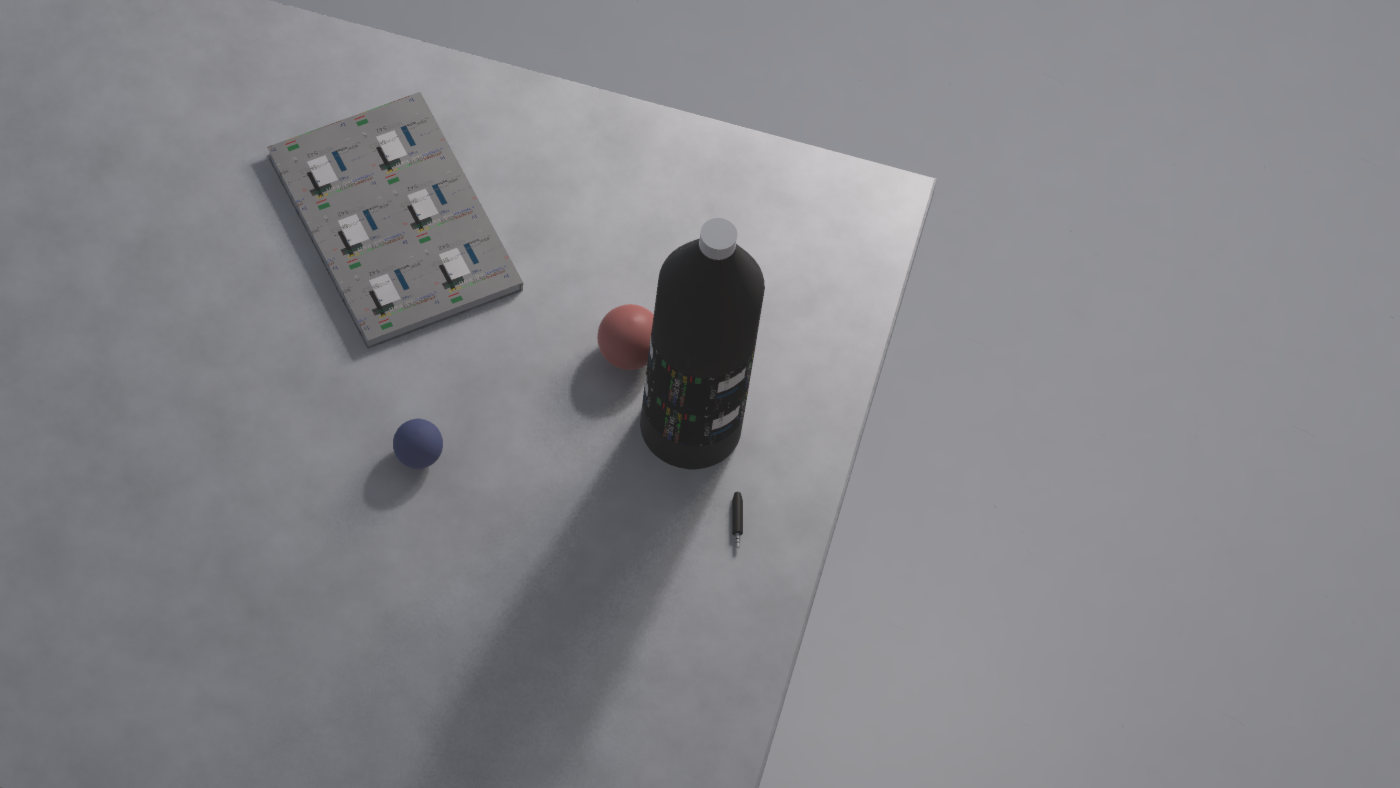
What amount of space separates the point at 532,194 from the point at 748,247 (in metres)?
0.20

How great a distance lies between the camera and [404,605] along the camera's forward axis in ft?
13.81

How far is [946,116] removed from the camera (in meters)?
5.37

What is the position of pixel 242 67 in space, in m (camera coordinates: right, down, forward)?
(-0.408, -0.291, 4.468)

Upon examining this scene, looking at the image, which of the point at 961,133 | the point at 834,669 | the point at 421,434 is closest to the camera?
the point at 421,434

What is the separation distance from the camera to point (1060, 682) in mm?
5035

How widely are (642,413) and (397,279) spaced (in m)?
0.25

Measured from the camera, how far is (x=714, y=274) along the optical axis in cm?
406.7

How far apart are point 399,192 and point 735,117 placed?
3.295 feet

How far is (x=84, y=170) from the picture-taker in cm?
440.1

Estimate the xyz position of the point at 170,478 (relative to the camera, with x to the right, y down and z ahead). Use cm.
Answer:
(-44.9, 7.2, 425.3)

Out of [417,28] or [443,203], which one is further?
[417,28]

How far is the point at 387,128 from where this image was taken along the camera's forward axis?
4429 mm

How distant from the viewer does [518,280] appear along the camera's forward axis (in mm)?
4360

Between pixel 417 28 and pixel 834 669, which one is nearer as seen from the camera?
pixel 834 669

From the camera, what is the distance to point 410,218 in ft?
14.38

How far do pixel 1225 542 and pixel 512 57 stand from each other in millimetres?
929
